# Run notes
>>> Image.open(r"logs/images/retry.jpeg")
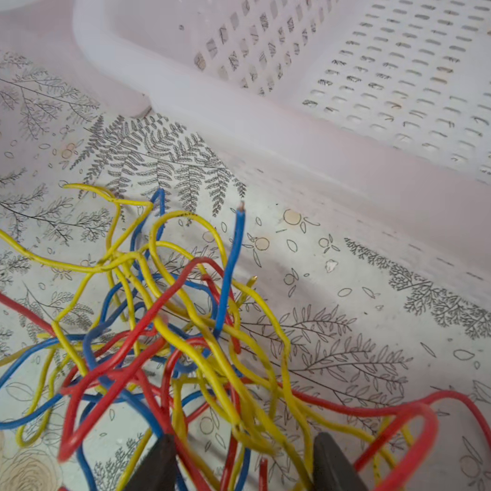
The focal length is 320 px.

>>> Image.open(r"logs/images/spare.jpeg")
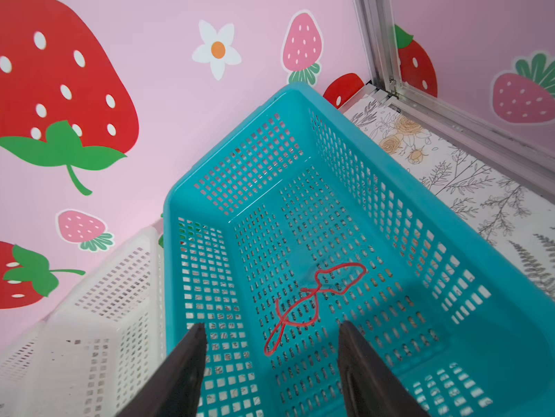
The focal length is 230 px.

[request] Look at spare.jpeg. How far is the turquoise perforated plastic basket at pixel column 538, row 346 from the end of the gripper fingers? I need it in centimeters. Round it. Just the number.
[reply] 13
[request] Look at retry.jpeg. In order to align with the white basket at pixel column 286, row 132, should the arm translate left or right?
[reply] right
